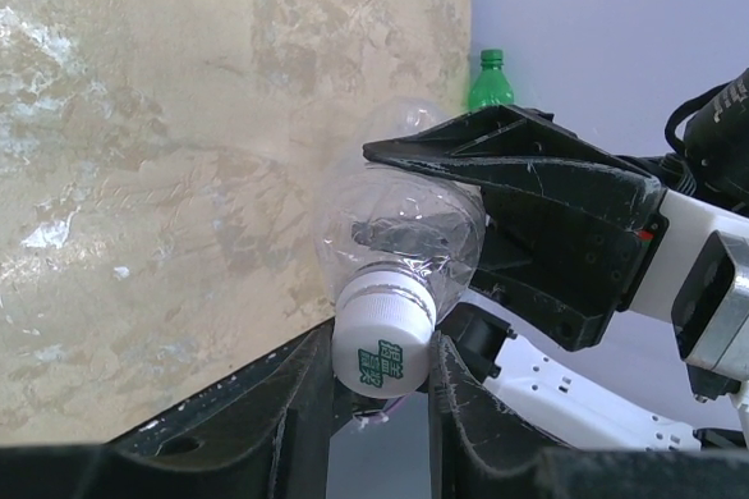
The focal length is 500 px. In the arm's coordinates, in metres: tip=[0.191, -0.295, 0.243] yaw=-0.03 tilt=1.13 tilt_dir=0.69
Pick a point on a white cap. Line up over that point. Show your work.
White cap: pixel (386, 310)
Spot straight below the gripper: (25, 253)
Offset right in the image: about -0.007 m (measured in the arm's xy plane; from this camera angle, the point appears right of the landing spot)
Offset up in the image: about 0.011 m (measured in the arm's xy plane; from this camera angle, the point appears below the landing spot)
Image right, in the arm's axes = (cos(yaw), sin(yaw)) = (cos(-0.03), sin(-0.03)) = (1.000, -0.030)
Image up, in the arm's axes = (-sin(yaw), cos(yaw)) = (0.030, 1.000)
Move = offset right * image right + offset up * image up = -0.007 * (1.000, -0.030) + 0.011 * (0.030, 1.000) = (-0.007, 0.011) m
New position = tip + move = (0.191, -0.295) + (-0.007, 0.011) = (0.184, -0.284) m
Length of the move = sqrt((-0.007)^2 + 0.011^2) = 0.013 m
Lined up to begin with (within 0.02 m)? 0.013 < 0.02, so yes
